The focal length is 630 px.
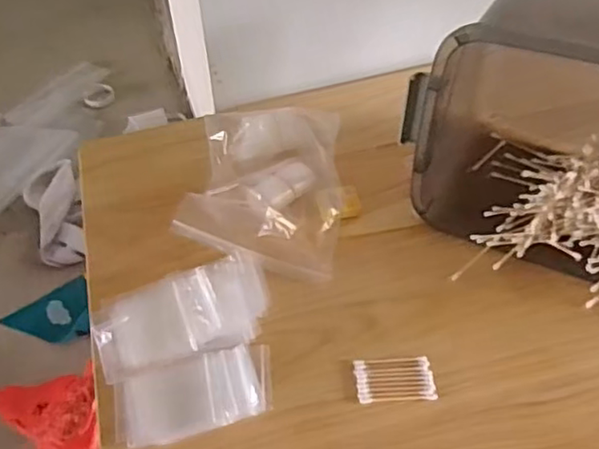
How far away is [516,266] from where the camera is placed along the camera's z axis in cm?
69.3

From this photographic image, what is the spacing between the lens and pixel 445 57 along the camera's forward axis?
594 millimetres

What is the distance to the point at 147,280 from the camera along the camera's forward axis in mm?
704

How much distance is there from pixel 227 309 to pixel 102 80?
4.505ft

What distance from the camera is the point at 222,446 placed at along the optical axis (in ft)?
1.928

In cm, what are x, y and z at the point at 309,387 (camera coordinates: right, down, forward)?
(0.9, 15.8, 62.9)

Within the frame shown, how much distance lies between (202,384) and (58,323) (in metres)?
0.789

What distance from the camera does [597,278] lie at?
679 millimetres

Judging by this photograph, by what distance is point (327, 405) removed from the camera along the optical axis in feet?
2.035

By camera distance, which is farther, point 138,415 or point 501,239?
point 501,239

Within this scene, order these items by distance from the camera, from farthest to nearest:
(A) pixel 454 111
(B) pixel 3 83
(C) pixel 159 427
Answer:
(B) pixel 3 83 > (A) pixel 454 111 > (C) pixel 159 427

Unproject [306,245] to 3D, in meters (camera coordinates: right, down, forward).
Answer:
(0.007, 0.023, 0.718)

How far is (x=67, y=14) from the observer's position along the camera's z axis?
2.115m

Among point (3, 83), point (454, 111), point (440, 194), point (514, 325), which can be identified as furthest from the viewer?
point (3, 83)

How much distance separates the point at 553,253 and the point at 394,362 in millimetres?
213

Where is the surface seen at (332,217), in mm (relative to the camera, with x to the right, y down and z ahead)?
(37, -8, 732)

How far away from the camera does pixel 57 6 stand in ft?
7.001

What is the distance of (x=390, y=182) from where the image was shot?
804 mm

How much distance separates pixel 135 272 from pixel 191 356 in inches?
5.49

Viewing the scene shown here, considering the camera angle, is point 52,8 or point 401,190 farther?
point 52,8

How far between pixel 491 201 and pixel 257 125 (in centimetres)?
29.5

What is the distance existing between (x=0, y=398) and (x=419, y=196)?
0.618 meters

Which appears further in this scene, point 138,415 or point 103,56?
point 103,56
